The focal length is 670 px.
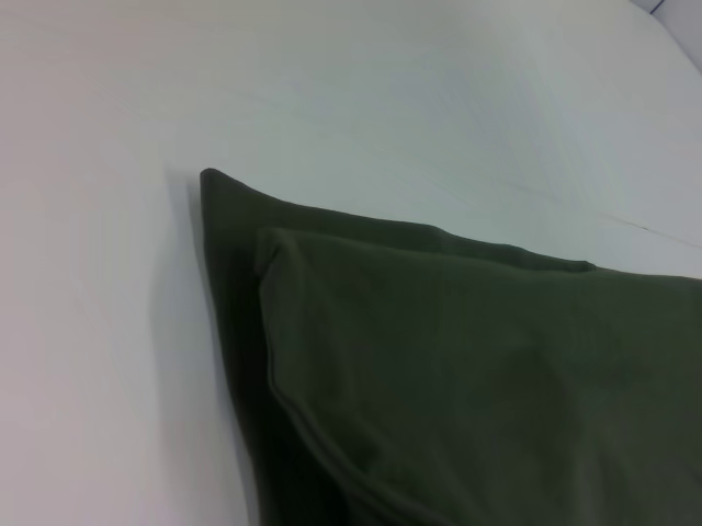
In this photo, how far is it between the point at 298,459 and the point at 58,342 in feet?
0.294

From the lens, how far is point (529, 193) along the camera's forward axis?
1.541 ft

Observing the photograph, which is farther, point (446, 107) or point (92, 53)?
point (446, 107)

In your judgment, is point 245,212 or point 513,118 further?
point 513,118

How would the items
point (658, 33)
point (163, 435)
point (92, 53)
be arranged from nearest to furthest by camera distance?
1. point (163, 435)
2. point (92, 53)
3. point (658, 33)

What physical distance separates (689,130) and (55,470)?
0.807m

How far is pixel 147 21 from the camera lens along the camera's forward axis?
35.3 centimetres

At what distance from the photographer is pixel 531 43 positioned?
0.681 meters

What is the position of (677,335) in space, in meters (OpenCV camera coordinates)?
(0.223, 0.046, 0.450)

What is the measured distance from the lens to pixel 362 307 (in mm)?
299

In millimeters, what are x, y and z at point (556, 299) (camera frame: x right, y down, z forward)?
(125, 19, 395)

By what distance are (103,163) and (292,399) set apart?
0.406 ft

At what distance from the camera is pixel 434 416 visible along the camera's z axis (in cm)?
28.1

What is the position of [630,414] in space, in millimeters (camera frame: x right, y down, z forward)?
(153, 79, 361)

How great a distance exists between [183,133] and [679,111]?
72.3 centimetres

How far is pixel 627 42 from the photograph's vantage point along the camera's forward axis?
2.965ft

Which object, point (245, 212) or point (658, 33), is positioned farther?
point (658, 33)

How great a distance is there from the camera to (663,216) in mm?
579

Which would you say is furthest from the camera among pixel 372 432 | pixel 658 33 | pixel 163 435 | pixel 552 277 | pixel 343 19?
pixel 658 33

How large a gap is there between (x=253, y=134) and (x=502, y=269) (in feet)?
0.522

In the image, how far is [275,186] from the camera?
324mm

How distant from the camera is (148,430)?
0.215m

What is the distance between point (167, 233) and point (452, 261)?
15.9 cm
